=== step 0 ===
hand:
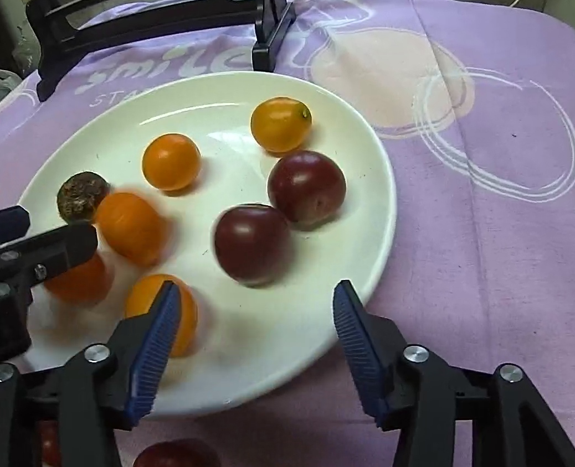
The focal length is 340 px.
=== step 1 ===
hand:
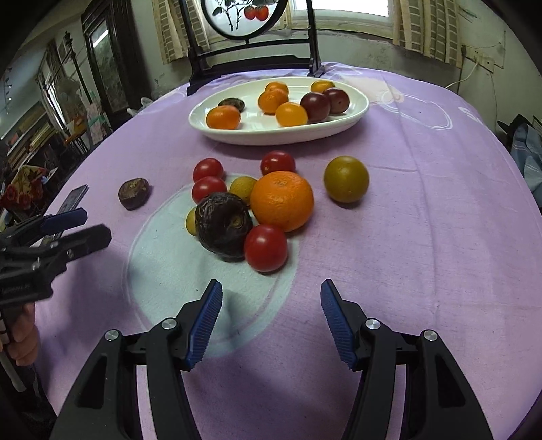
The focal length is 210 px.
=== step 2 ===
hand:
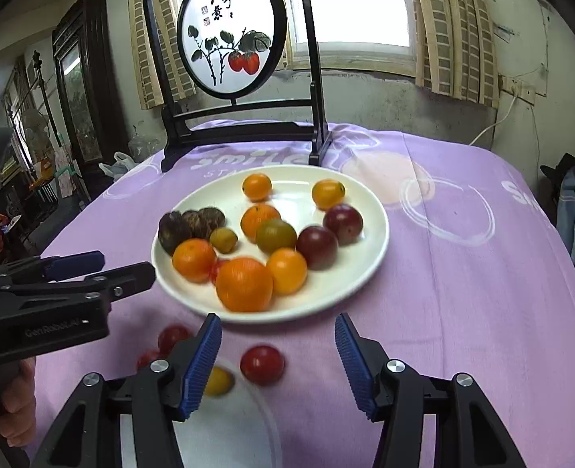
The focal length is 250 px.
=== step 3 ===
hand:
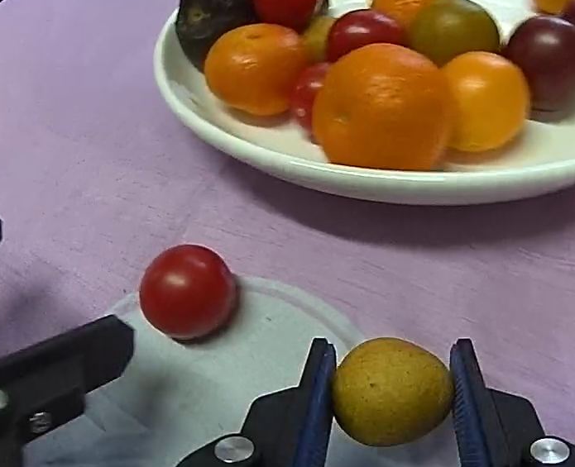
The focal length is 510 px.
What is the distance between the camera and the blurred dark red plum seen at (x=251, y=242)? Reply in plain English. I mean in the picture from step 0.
Its depth is about 15.1 centimeters.
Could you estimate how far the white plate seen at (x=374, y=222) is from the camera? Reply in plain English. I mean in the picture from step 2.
Estimated at 25.5 centimeters.
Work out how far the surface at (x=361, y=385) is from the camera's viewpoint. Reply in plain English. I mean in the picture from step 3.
Roughly 10.4 centimeters.
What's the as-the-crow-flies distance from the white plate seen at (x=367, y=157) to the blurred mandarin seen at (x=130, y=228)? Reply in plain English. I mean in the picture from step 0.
About 13.8 centimeters.
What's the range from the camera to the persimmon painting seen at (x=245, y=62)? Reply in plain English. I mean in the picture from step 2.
That's 36.2 centimeters.
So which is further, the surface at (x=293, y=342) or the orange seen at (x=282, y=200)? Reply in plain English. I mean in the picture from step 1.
That's the orange seen at (x=282, y=200).
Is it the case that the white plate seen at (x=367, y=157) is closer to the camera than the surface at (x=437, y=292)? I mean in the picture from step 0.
nope
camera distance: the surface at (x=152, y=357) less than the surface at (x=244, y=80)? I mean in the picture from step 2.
yep
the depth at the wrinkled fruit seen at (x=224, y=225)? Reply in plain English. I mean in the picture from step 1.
The depth is 13.3 centimeters.
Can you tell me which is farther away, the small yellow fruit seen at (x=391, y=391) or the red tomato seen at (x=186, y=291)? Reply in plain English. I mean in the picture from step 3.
Probably the red tomato.
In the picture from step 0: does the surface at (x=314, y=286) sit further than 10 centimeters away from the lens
yep
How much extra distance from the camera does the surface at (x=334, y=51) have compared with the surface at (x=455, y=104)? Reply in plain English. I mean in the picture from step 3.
Roughly 3.5 centimeters farther from the camera.
